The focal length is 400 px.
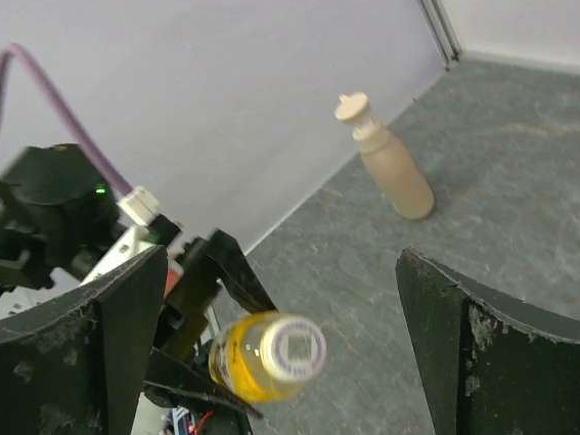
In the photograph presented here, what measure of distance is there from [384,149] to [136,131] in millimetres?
446

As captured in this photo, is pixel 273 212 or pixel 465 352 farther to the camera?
pixel 273 212

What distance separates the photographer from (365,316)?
1.832 ft

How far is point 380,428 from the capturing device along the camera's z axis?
0.454 metres

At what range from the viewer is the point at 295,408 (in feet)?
1.750

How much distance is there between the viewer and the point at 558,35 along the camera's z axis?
0.611m

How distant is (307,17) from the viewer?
2.397 feet

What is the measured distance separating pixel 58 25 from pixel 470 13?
0.712m

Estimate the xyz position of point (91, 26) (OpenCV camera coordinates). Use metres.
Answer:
(-0.315, -0.303, 0.620)

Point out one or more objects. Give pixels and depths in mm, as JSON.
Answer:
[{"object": "beige pump-top soap bottle", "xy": [388, 171], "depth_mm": 551}, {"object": "cap", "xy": [287, 347], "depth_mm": 192}]

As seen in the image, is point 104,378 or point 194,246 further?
point 194,246

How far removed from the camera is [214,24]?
26.84 inches

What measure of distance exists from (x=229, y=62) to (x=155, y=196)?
0.952ft

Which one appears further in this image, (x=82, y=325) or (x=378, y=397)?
(x=378, y=397)

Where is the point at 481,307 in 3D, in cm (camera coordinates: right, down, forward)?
(4.2, 2.0, 8.9)

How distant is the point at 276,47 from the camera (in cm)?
73.6

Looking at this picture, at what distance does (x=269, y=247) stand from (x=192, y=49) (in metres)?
0.387

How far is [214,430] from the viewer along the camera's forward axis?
1.893 ft
